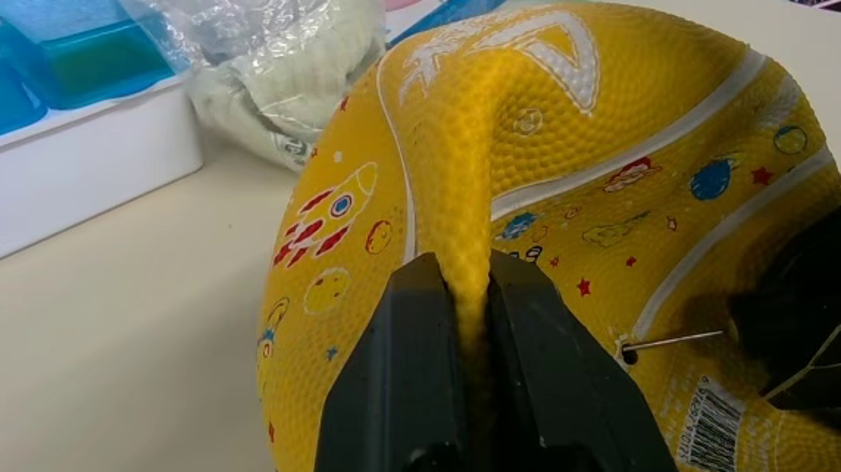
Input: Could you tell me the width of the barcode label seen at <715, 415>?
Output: approx. 1.3 cm
